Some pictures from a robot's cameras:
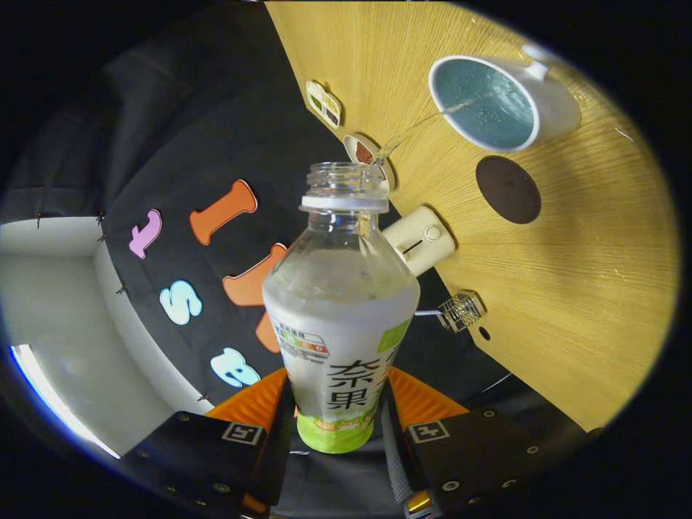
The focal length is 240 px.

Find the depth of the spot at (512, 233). Estimated at 25.0 cm.
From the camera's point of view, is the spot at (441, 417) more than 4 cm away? Yes.
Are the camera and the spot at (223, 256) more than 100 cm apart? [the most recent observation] No.
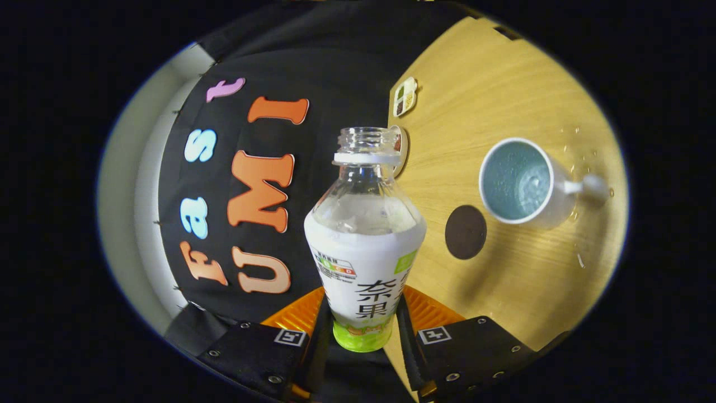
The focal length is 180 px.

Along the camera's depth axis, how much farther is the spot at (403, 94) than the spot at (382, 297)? 40.2 cm.
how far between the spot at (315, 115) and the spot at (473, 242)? About 75.8 cm apart.
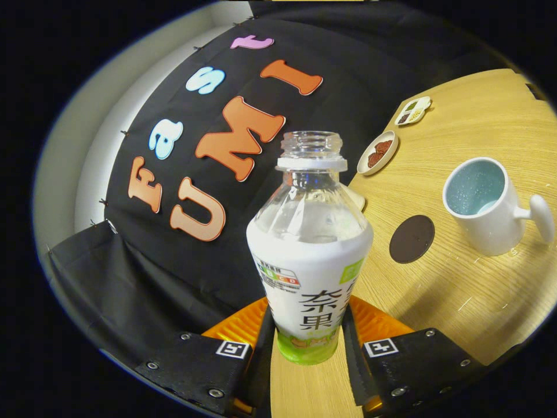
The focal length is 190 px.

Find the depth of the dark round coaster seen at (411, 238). Roughly 24.2 cm from the viewpoint.
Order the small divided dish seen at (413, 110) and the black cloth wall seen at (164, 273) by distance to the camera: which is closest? The small divided dish is nearer.
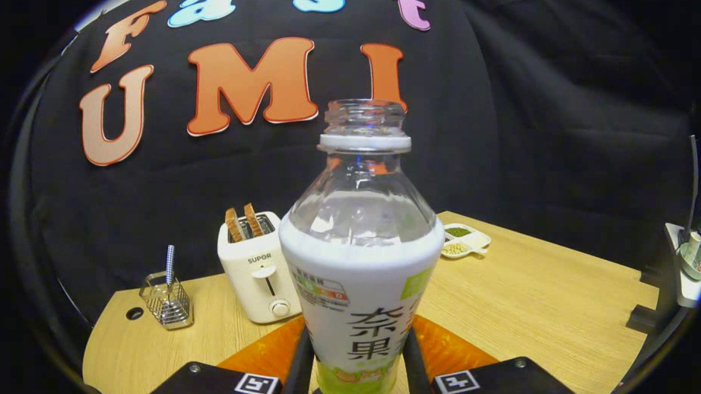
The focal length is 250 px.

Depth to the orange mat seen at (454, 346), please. 8.9 cm, roughly.
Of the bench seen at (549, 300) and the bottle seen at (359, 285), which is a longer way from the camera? The bench is deeper.
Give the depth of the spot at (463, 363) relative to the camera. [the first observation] Around 72.7 cm.
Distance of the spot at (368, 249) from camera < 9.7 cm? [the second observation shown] Yes.
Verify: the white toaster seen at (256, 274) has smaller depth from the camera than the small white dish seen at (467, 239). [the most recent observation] Yes.
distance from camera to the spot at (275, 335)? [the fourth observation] It's about 10.7 cm away.
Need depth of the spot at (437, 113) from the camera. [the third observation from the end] Maybe 33.7 cm.
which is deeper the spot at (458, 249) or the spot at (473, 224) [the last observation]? The spot at (473, 224) is further.
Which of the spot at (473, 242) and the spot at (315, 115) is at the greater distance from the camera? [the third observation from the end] The spot at (315, 115) is further.
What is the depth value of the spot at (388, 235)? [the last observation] 7.4 cm.
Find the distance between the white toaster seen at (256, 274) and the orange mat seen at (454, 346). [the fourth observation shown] 27.1 cm
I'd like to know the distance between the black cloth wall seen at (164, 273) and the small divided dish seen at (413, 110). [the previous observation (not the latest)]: Just about 136.7 cm.
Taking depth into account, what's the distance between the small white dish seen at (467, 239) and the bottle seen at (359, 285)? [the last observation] It comes to 54.4 cm.
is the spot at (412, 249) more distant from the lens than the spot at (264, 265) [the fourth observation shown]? No.
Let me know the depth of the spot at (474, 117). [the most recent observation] About 87.4 cm.
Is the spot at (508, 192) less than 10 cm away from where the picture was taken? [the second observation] No.
